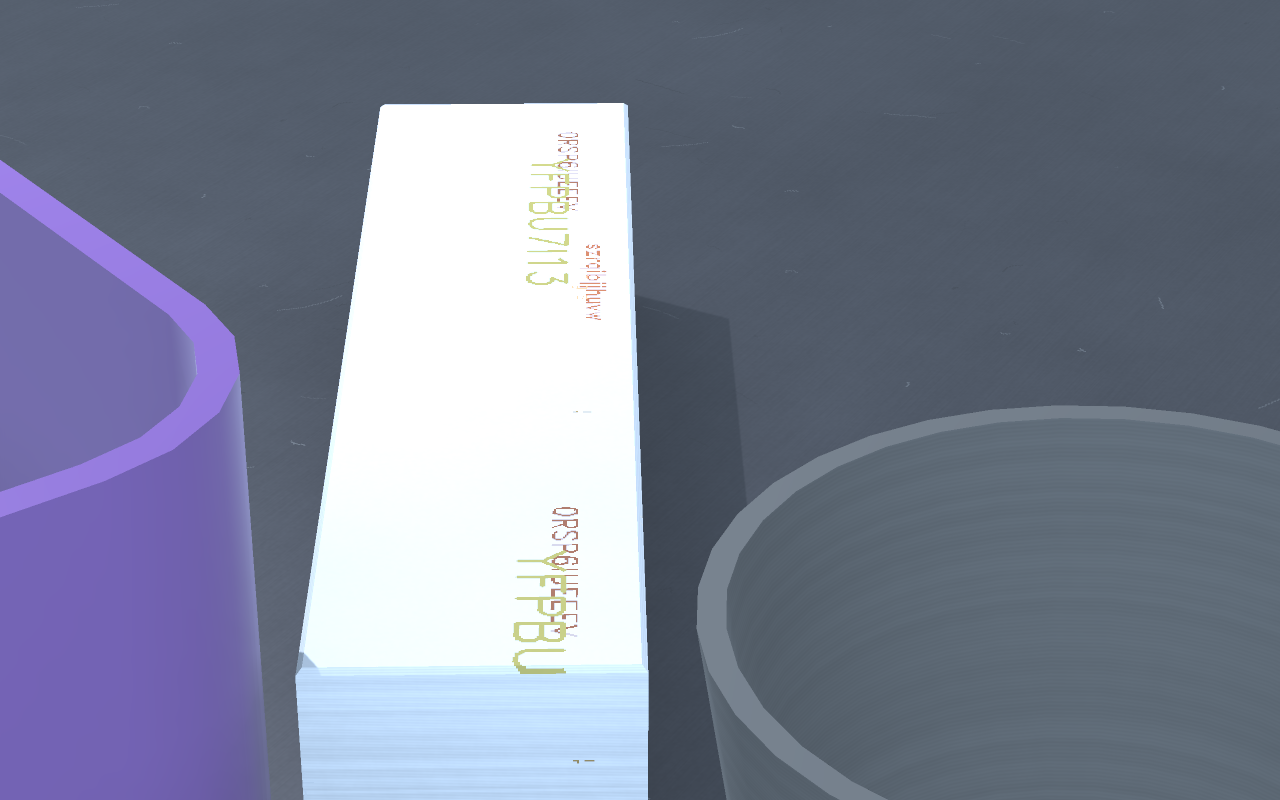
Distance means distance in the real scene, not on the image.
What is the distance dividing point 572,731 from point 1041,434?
0.260 feet

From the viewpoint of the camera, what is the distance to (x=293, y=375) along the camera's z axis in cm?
52.6

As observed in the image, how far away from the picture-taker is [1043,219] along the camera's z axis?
0.583m

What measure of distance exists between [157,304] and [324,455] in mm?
126

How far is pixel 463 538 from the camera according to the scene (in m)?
0.403

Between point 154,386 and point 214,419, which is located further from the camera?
point 154,386

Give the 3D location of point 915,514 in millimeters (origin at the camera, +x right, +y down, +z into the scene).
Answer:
(31, 13, 336)

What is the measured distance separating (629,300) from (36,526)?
15.0cm

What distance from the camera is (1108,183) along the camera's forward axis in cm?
59.8

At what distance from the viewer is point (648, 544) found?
0.476m

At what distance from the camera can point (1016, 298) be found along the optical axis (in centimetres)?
55.2

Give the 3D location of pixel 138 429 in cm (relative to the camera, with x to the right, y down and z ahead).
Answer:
(-6.7, 0.4, 39.3)

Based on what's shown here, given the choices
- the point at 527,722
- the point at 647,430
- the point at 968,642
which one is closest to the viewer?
the point at 968,642

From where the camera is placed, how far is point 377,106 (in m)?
0.632

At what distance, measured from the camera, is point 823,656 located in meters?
0.331

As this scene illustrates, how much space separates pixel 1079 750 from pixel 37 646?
4.83 inches

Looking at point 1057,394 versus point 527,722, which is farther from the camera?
point 1057,394

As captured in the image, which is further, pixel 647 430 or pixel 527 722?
pixel 647 430

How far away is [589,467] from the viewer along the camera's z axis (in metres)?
0.420

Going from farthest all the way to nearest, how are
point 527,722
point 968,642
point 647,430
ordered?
point 647,430
point 527,722
point 968,642

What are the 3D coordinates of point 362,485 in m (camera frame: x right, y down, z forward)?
(-0.039, 0.012, 0.415)

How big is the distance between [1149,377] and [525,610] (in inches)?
6.96

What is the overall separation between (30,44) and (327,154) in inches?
3.70
